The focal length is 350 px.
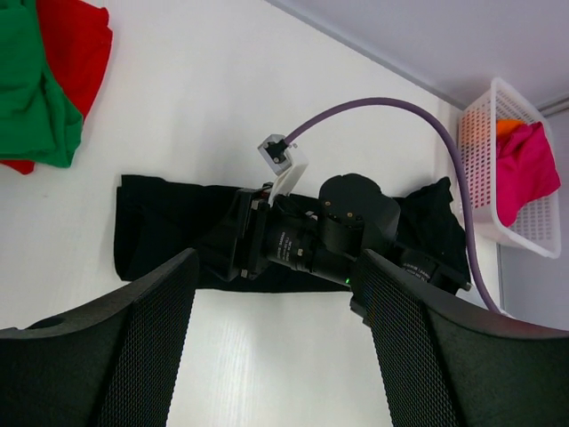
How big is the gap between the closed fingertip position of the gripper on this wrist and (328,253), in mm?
206

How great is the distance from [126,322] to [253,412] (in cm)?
43.3

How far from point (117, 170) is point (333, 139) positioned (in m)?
0.351

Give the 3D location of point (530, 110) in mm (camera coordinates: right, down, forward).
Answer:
(565, -241, 796)

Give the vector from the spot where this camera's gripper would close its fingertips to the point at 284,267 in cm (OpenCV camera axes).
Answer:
(0.3, 5.6, 35.1)

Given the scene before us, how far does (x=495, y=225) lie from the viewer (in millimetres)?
641

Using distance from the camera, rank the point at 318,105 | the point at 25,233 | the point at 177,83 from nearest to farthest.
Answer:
the point at 25,233, the point at 177,83, the point at 318,105

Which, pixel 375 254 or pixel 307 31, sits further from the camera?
pixel 307 31

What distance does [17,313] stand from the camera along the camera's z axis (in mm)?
349

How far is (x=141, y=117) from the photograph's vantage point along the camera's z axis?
449 mm

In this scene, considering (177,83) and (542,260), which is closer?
(177,83)

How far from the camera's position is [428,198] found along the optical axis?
63.1 cm

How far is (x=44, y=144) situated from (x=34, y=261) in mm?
124

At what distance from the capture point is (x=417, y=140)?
72.3cm

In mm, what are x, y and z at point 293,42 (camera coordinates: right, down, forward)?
(15, -301, 604)

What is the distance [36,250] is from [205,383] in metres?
0.245

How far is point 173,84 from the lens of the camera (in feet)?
1.575

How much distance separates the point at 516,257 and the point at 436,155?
13.26 inches

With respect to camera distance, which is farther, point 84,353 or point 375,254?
point 375,254

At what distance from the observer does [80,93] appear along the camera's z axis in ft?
1.285

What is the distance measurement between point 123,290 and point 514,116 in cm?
94.5

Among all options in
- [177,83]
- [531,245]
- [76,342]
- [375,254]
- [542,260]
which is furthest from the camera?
[542,260]

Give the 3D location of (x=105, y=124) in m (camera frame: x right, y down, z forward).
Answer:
(-0.221, -0.112, 0.425)

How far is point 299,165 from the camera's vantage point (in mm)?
365

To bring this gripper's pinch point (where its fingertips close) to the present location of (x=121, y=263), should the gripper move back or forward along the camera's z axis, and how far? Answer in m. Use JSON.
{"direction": "forward", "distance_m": 0.249}

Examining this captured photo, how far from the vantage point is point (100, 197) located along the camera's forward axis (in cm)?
40.7

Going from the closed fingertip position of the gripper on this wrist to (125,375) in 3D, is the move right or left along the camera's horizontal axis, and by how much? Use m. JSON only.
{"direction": "left", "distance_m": 0.035}
